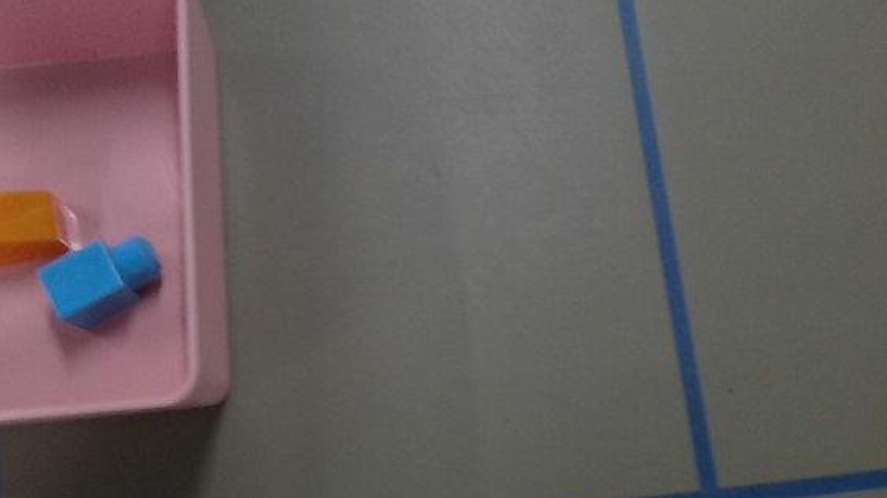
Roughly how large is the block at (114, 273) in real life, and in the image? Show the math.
Physical size: about 6.0 cm
Endpoints: (53, 304), (155, 253)
Size in the image = sqrt((155 - 53)^2 + (304 - 253)^2) = 114 px
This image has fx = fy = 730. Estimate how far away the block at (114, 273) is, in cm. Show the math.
Distance from the camera = focal length * physical size / size in the image = 730 * 6.0 / 114 = 38.4 cm
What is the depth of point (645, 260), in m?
0.42
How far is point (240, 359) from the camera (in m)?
0.41
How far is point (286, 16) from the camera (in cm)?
45.7
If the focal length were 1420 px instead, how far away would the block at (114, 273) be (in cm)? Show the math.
Distance from the camera = focal length * physical size / size in the image = 1420 * 6.0 / 114 = 74.7 cm
